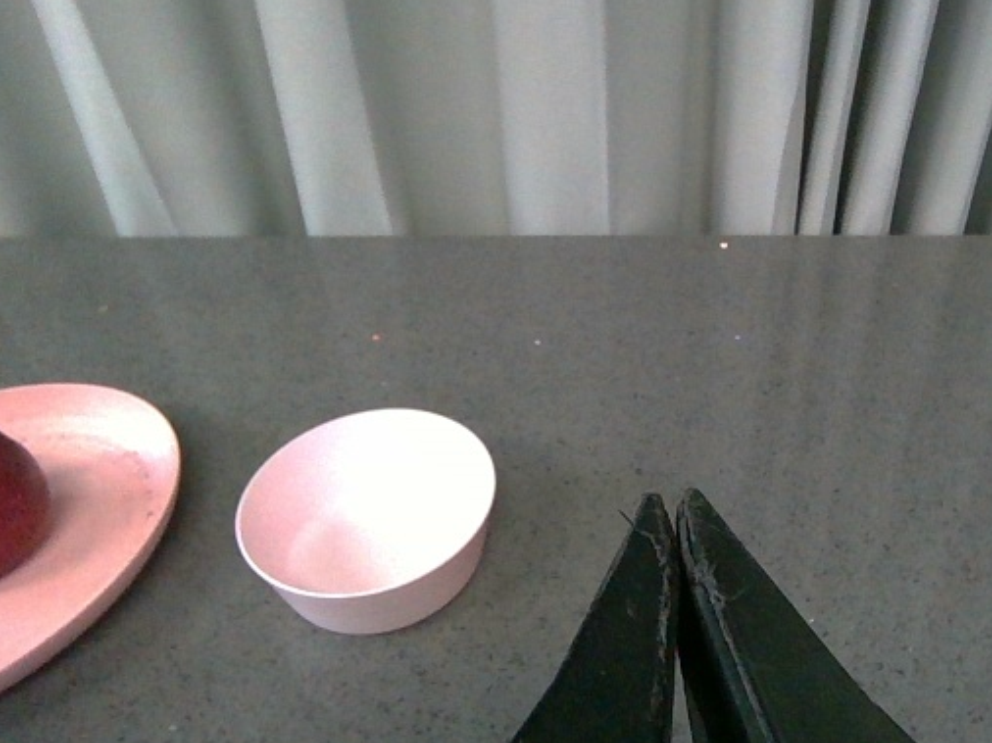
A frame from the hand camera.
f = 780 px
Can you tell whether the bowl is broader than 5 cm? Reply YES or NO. YES.
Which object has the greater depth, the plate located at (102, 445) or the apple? plate
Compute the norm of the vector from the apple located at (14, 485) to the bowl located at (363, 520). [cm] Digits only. 16.2
